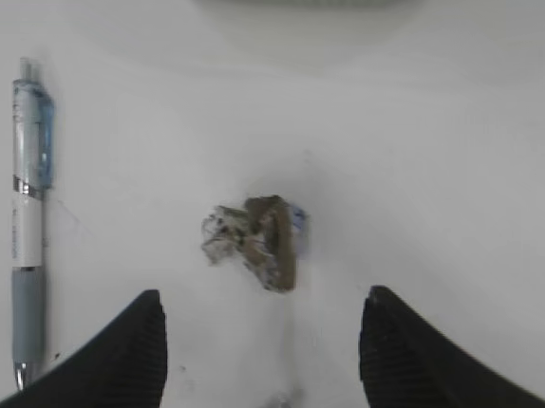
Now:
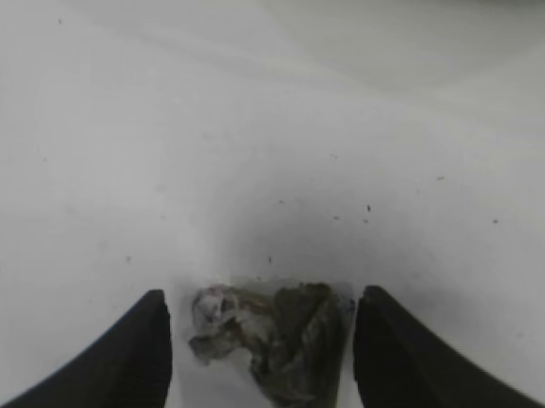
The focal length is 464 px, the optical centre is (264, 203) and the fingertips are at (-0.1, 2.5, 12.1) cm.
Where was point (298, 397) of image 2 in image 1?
[263, 254]
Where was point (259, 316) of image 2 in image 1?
[237, 217]
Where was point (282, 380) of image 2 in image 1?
[251, 245]
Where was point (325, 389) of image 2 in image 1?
[279, 253]
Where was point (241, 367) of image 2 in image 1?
[237, 264]
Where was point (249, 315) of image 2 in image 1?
[231, 217]
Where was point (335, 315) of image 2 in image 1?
[284, 212]
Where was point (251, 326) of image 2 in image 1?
[232, 222]
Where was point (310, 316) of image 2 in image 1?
[265, 210]
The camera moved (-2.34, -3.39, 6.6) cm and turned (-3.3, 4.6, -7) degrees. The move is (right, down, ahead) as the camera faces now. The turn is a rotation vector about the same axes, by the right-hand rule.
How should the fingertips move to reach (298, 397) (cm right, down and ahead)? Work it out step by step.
Same point in image 1: (263, 254)
Lens distortion: small
With the camera's turn undone = (263, 254) rotated by (3.3, -4.6, 7) degrees = (221, 225)
Disparity in y = 225 − 397 = -172 px
Pixels from centre = 225 − 203 = 22 px
Depth = (focal length × move down − pixels from centre × move ahead) / disparity = (464 × (-3.39) − 22 × 6.6) / (-172) = (-1572.96 − 145.2) / (-172) = -1718.16 / (-172) = 10.0 cm
Right of the camera = (x − centre x) × depth / focal length = (298 − 264) × 10.0 / 464 = 0.7 cm
Down from the camera = (y − centre y) × depth / focal length = (397 − 203) × 10.0 / 464 = 4.2 cm
Offset = (right, down, depth) − fingertips = (0.7, 4.2, 10.0) − (-0.1, 2.5, 12.1) = (0.8, 1.7, -2.1) cm
Would closing now pinch that exact spot? maybe
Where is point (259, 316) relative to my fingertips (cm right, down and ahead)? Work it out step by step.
Same point in image 1: (237, 217)
Lens distortion: small
With the camera's turn undone = (237, 217) rotated by (3.3, -4.6, 7) degrees = (200, 185)
Disparity in y = 185 − 316 = -131 px
Pixels from centre = 185 − 203 = -18 px
Depth = (focal length × move down − pixels from centre × move ahead) / disparity = (464 × (-3.39) − (-18) × 6.6) / (-131) = (-1572.96 − (-118.8)) / (-131) = -1454.16 / (-131) = 11.1 cm
Right of the camera = (x − centre x) × depth / focal length = (259 − 264) × 11.1 / 464 = -0.1 cm
Down from the camera = (y − centre y) × depth / focal length = (316 − 203) × 11.1 / 464 = 2.7 cm
Offset = (right, down, depth) − fingertips = (-0.1, 2.7, 11.1) − (-0.1, 2.5, 12.1) = (0.0, 0.2, -1.0) cm
Would closing now pinch that exact spot? yes
